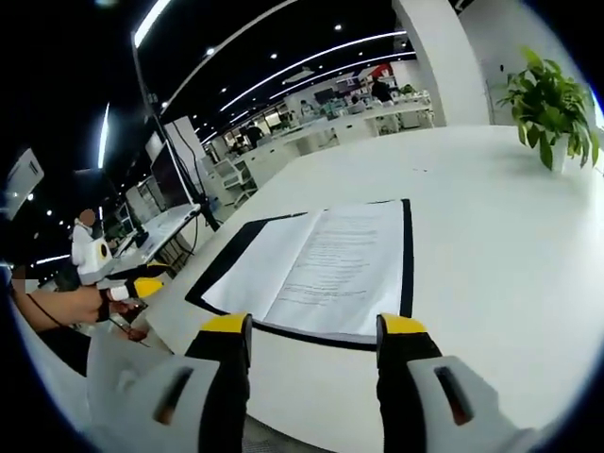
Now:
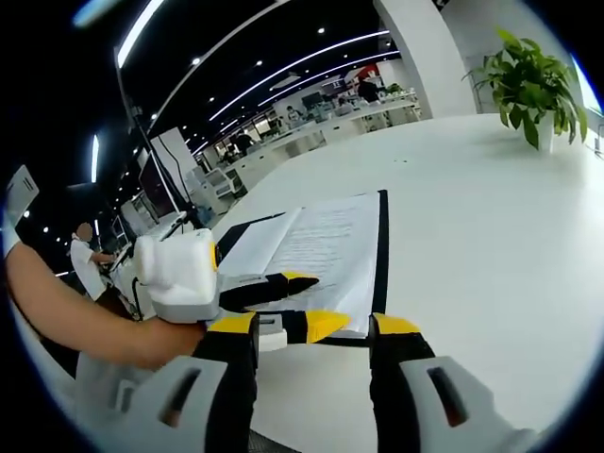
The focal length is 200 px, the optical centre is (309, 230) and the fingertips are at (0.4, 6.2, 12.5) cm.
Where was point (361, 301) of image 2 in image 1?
[393, 308]
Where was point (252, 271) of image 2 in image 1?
[275, 273]
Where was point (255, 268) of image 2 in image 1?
[278, 270]
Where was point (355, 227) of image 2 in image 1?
[380, 235]
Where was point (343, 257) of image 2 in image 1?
[369, 264]
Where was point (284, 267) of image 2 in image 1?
[310, 271]
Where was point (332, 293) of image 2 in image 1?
[363, 300]
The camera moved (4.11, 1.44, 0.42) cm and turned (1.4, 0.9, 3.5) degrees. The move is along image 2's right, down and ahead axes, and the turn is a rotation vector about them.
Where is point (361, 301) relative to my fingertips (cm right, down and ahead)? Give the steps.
Match in image 1: (393, 308)
Lens distortion: too large to triangulate
Estimated depth ≈ 20.4 cm
Right of the camera ≈ 5.7 cm
Down from the camera ≈ 7.7 cm
Offset = (right, down, depth) - fingertips = (5.7, 7.7, 20.4) - (0.4, 6.2, 12.5) = (5.3, 1.5, 7.9) cm
Between the fingers? no
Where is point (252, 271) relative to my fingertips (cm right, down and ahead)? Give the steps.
Match in image 1: (275, 273)
Lens distortion: too large to triangulate
Estimated depth ≈ 35.1 cm
Right of the camera ≈ -10.6 cm
Down from the camera ≈ 7.4 cm
Offset = (right, down, depth) - fingertips = (-10.6, 7.4, 35.1) - (0.4, 6.2, 12.5) = (-11.0, 1.2, 22.6) cm
Between the fingers? no
